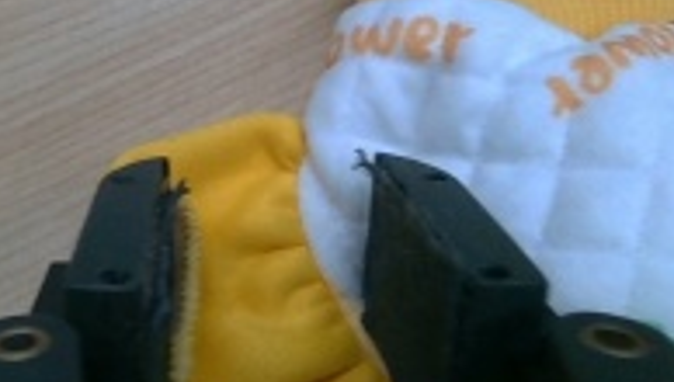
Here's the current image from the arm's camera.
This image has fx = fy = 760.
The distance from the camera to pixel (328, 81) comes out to 10.5 cm.
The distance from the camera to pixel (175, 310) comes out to 8.7 cm.
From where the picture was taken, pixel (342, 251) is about 9.8 cm away.
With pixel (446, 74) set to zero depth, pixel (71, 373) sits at -3.8 cm.
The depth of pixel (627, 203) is 8.9 cm.
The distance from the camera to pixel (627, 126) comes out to 9.2 cm.
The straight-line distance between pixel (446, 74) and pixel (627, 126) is 2.1 cm.
